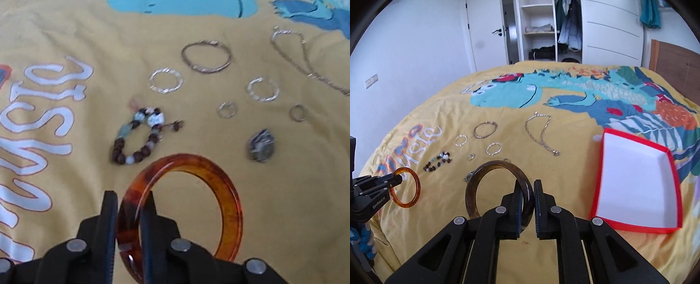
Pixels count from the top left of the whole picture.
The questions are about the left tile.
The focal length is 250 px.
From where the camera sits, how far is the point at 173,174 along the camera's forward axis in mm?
221

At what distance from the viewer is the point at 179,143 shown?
0.805ft

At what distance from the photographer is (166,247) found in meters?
0.081

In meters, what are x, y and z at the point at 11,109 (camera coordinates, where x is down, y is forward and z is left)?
(-0.043, 0.267, 0.209)

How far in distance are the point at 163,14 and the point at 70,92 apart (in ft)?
0.758

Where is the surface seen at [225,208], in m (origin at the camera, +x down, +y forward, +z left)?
(0.040, 0.144, -0.031)

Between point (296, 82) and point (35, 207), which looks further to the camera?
point (296, 82)

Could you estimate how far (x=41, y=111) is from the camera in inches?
10.41

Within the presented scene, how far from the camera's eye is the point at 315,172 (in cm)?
22.3

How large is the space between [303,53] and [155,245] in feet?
1.234

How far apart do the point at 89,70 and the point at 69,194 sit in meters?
0.185

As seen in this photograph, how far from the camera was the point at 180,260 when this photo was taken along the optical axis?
7.4cm

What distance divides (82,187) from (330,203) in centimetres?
23.8

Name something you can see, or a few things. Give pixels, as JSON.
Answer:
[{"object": "amber bangle", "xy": [217, 184]}]

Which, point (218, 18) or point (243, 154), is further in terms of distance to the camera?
point (218, 18)

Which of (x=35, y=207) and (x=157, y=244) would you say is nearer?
(x=157, y=244)

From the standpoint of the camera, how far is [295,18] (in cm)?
40.1

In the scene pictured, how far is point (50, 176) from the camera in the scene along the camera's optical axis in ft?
0.696
